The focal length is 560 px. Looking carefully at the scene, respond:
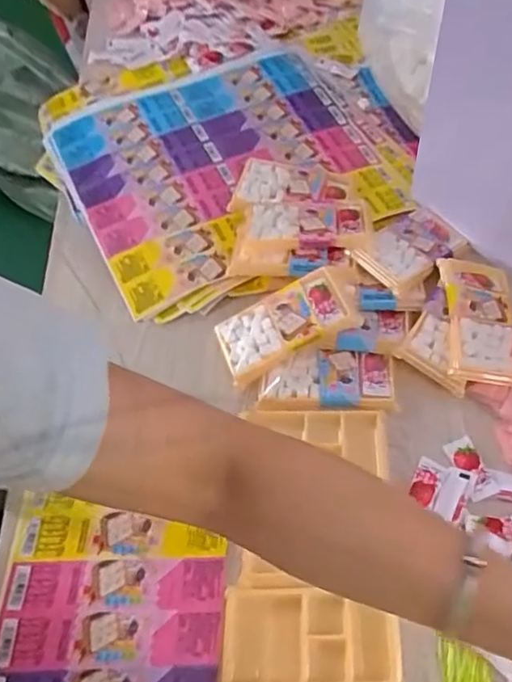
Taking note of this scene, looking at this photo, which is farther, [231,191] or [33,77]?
[33,77]

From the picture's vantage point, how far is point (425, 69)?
0.63 meters

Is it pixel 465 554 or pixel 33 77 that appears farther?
pixel 33 77

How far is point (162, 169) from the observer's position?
2.389ft

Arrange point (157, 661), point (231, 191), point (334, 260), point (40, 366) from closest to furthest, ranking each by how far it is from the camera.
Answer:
1. point (40, 366)
2. point (157, 661)
3. point (334, 260)
4. point (231, 191)

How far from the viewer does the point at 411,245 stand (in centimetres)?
60.0

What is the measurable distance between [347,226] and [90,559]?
1.306 feet

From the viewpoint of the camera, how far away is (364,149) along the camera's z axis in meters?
0.72

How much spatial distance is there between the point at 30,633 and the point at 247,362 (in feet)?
0.93

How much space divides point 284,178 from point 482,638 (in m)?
0.54

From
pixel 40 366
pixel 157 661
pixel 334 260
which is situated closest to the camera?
pixel 40 366

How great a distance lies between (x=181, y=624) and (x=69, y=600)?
9.3cm

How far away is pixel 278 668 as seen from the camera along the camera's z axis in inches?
15.95

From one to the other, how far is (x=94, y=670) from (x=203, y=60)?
785mm

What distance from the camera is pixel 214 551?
1.516ft

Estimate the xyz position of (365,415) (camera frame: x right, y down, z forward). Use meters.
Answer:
(0.103, 0.070, 0.512)

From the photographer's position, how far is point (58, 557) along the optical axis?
476 mm

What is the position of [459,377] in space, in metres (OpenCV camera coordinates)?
(0.194, 0.035, 0.514)

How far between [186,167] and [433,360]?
0.39 metres

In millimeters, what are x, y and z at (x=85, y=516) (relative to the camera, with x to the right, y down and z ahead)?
(-142, 151, 493)

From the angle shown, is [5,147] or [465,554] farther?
[5,147]

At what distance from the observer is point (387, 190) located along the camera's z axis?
26.57 inches

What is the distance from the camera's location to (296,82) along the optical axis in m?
0.80
